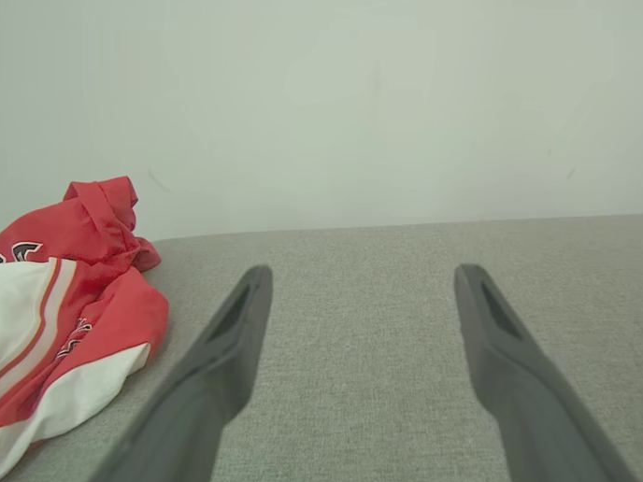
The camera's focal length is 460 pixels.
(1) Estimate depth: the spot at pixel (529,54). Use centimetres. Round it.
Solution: 56 cm
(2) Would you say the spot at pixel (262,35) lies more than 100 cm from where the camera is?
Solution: No
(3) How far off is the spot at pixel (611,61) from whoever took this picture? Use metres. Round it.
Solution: 0.55 m
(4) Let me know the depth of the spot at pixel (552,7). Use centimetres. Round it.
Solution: 54 cm
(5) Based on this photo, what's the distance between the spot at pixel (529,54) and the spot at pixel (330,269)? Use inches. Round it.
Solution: 16 in
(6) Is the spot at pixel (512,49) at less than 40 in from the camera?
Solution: Yes
